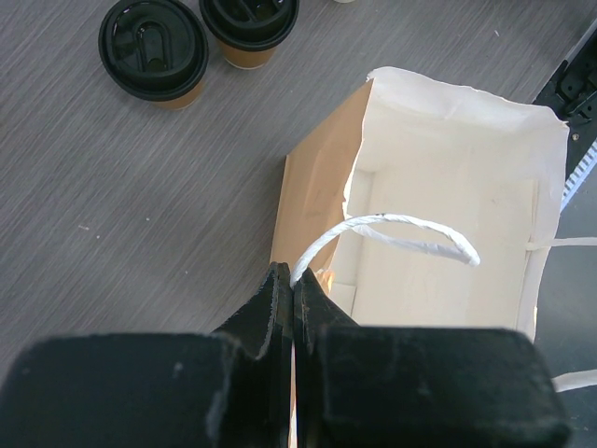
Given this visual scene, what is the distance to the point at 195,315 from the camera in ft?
1.381

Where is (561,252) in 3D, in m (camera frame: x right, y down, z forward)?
(0.361, 0.036, 0.500)

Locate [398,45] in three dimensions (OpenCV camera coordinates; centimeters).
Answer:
(12.2, -22.1, 44.5)

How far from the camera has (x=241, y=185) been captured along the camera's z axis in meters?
0.422

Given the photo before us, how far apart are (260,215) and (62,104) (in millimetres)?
242

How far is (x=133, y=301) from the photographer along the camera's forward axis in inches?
16.08

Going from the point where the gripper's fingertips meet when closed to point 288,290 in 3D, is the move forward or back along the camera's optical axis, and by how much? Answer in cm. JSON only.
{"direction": "back", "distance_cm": 3.7}

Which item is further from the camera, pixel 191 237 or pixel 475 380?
pixel 191 237

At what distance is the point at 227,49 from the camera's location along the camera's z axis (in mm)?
354

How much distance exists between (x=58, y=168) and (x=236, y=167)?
189 mm

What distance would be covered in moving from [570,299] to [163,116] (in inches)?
22.95

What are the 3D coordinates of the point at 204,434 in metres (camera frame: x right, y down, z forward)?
(-0.007, 0.016, 0.029)

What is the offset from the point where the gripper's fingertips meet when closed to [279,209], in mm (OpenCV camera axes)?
(-19, -37, 264)

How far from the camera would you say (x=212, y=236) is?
42.0 cm

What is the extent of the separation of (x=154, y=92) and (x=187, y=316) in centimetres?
24.3

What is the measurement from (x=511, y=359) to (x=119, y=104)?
1.459 feet

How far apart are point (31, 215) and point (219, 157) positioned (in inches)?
8.19

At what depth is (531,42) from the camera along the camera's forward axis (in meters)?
0.476

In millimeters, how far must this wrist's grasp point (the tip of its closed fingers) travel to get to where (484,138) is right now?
142

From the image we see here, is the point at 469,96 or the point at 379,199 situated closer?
the point at 469,96

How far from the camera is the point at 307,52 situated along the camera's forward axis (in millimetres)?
427

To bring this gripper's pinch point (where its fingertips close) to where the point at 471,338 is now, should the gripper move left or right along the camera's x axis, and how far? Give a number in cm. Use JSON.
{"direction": "right", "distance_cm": 2.0}

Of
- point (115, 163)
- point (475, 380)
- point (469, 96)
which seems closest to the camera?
point (475, 380)

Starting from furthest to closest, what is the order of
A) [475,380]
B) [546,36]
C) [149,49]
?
[546,36] → [149,49] → [475,380]

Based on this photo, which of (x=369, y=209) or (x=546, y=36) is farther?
(x=546, y=36)

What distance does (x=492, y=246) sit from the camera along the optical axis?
21.0 centimetres

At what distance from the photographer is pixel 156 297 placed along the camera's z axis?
0.412 meters
